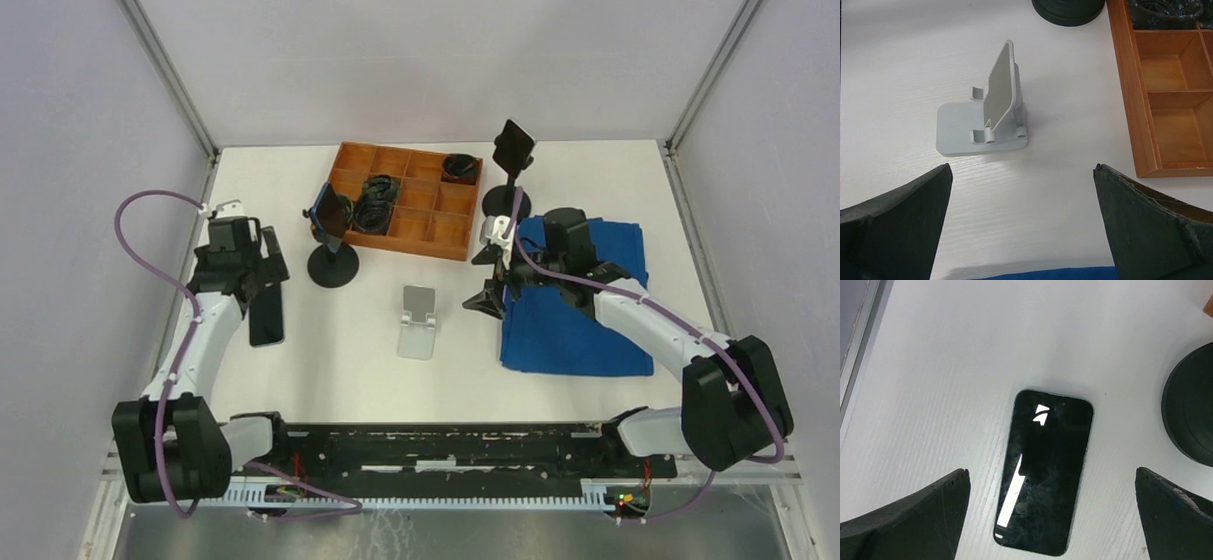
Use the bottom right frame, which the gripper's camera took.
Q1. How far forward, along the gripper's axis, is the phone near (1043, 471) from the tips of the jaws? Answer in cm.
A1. about 5.9 cm

